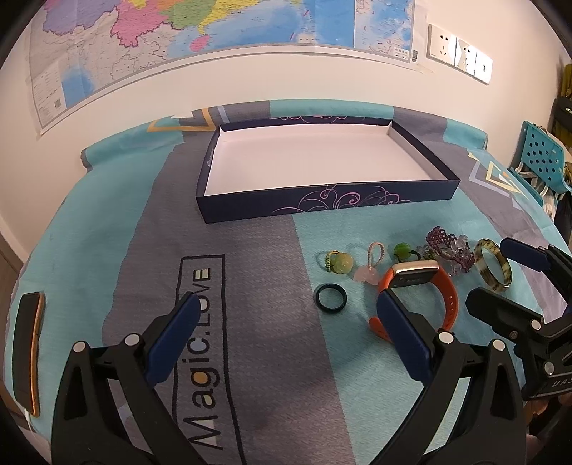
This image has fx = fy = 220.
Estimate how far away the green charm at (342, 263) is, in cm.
16.3
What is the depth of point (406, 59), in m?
0.298
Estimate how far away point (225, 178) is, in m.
0.245
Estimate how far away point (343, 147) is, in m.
0.297
